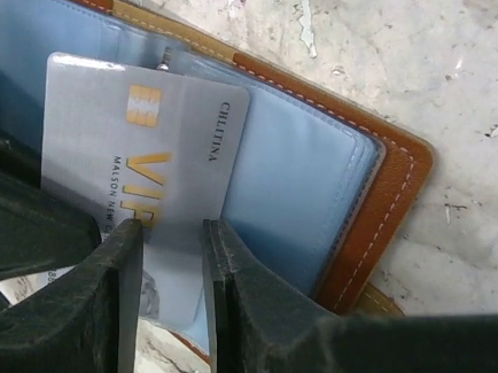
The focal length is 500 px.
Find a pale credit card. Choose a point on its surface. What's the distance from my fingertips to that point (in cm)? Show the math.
Where the fingertips would meet: pixel (174, 229), depth ≈ 14.9 cm
Pale credit card: pixel (141, 136), depth ≈ 13.8 cm
Ahead = object depth − fingertip depth = 13.8 − 14.9 = -1.1 cm
Right of the fingertips ≈ -0.9 cm
Down from the fingertips ≈ -2.7 cm
Distance = √(ahead² + right² + down²) = √((-1.1)² + (-0.9)² + (-2.7)²) = 3.1 cm
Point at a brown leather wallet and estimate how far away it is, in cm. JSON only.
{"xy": [407, 158], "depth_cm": 11.3}
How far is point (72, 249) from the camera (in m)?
0.141
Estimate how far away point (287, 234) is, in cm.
13.4
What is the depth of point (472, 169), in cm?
11.0
